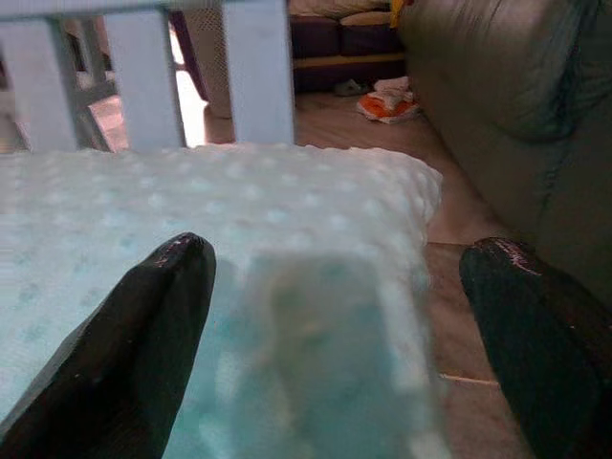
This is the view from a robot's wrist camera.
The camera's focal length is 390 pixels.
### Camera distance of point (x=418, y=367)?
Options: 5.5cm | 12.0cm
12.0cm

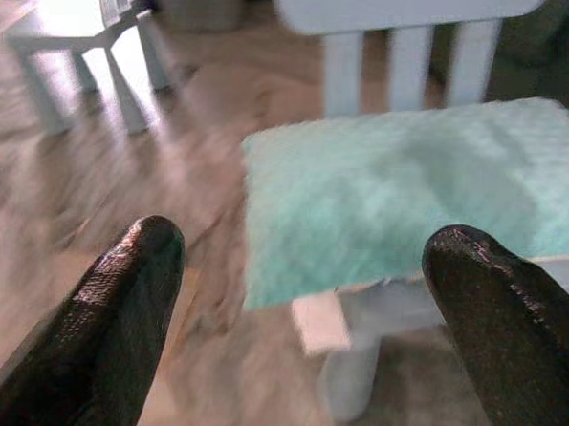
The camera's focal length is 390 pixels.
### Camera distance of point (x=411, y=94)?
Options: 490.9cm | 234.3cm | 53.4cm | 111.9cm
53.4cm

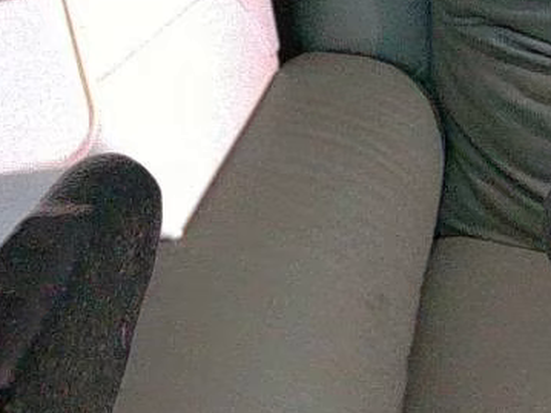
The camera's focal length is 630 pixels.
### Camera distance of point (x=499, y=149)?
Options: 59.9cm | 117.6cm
59.9cm

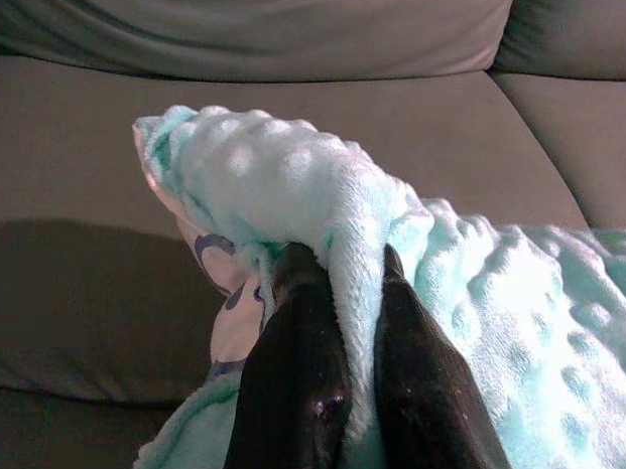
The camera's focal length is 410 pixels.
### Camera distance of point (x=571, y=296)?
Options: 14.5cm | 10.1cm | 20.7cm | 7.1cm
14.5cm

